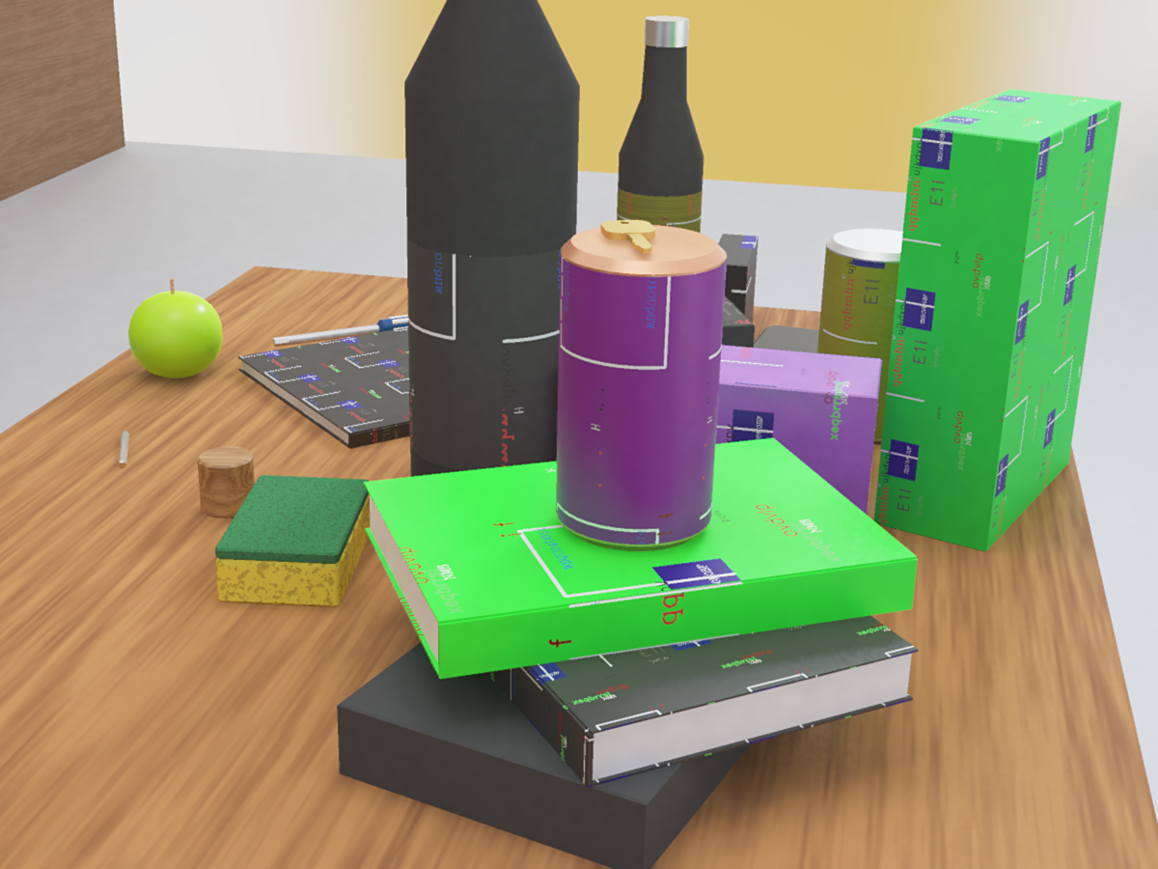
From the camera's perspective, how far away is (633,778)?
1.900 feet

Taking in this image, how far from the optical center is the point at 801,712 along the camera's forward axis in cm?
61.2

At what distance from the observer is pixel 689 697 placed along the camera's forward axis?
1.932ft

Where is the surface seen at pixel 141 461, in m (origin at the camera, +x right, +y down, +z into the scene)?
(-0.257, 0.016, 0.933)

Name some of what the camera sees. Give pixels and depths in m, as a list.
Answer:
- can (638, 387): 0.619 m
- cylinder (225, 480): 0.851 m

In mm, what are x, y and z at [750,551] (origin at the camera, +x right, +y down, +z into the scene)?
(70, 48, 652)

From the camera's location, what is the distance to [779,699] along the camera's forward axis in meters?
0.60

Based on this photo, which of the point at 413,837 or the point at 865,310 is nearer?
the point at 413,837

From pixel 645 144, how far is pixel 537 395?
0.33 metres

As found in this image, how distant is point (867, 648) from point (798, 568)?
1.63 inches

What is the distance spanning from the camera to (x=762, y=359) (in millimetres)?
835

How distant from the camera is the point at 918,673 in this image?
2.367 feet

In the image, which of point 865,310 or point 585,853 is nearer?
point 585,853

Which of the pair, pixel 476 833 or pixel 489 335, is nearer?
pixel 476 833

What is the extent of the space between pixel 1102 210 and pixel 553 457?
0.34 meters

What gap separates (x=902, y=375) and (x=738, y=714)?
0.975ft

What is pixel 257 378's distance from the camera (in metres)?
1.07

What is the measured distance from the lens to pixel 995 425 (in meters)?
0.82
